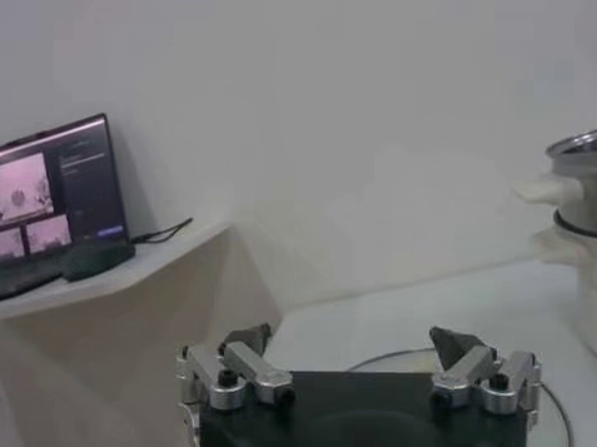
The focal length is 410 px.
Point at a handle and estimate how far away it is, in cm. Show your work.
Location: (557, 190)
Edges: (516, 186), (583, 193)
Apparent size = √((583 - 516)² + (193 - 186)²) = 67 px
Actual size ≈ 6.3 cm
Distance = focal length · actual size / apparent size = 410 · 6.3 / 67 = 38.6 cm
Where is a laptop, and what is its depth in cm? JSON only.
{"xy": [40, 188], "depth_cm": 81.1}
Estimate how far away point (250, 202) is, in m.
0.799
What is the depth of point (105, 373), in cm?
92.5
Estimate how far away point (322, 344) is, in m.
0.643
